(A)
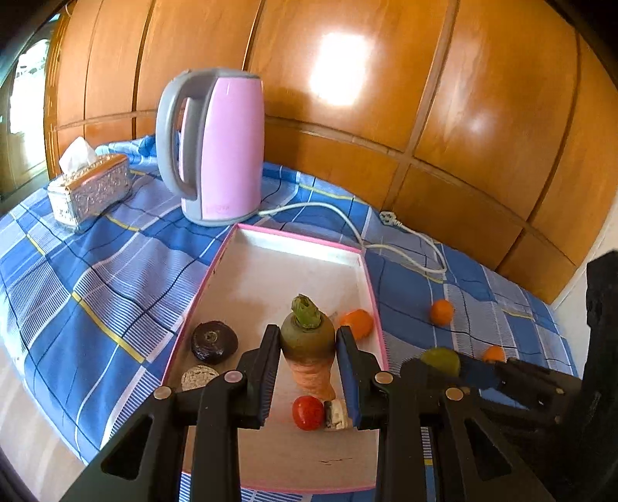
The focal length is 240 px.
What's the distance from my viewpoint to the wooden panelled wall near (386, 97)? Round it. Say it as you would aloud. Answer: Fourteen inches
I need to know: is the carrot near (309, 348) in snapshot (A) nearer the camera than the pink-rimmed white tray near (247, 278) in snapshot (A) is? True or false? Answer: True
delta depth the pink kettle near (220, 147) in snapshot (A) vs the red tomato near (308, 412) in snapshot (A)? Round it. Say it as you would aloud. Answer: Four inches
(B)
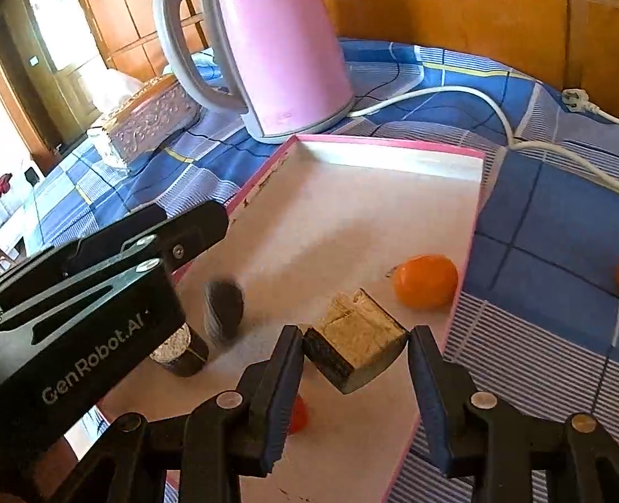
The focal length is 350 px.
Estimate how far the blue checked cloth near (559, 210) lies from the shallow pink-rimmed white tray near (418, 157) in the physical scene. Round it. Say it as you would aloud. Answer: Five inches
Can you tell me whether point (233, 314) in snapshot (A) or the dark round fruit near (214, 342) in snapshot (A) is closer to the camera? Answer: The dark round fruit near (214, 342) in snapshot (A)
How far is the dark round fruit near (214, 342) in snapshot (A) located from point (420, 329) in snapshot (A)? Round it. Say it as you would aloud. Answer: Ten inches
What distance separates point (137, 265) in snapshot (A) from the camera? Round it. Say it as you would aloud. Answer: Ten inches
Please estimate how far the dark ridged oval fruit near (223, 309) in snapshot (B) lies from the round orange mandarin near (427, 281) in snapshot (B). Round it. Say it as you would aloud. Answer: Five inches
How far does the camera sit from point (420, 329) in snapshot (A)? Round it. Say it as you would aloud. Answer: Twelve inches
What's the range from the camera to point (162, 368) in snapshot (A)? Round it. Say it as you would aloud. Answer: Seven inches
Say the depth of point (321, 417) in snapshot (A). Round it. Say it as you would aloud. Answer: Six inches
